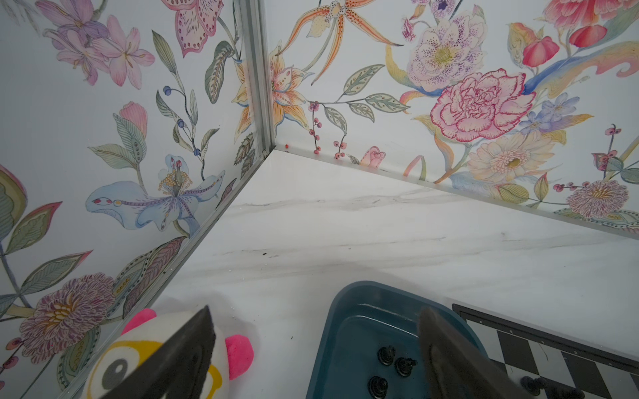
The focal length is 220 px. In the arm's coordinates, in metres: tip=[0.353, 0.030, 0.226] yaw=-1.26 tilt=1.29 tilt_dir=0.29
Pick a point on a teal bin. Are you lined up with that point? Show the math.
Teal bin: pixel (380, 288)
Going straight down, the gripper lands: below the image
Gap right in the image ≈ 0.087 m
Gap up in the image ≈ 0.089 m
Image right, in the arm's axes = (cos(yaw), sin(yaw)) = (cos(-1.26), sin(-1.26)) = (0.306, -0.952)
Image up, in the arm's axes = (-sin(yaw), cos(yaw)) = (0.952, 0.306)
Move = gap right × image right + gap up × image up = 0.087 × (0.306, -0.952) + 0.089 × (0.952, 0.306) = (0.111, -0.056) m
Target = tip + move = (0.353, 0.030) + (0.111, -0.056) = (0.464, -0.026) m
Distance to move = √(0.111² + (-0.056)²) = 0.124 m
Lined up (within 0.02 m)? 0.124 ≥ 0.02, so no
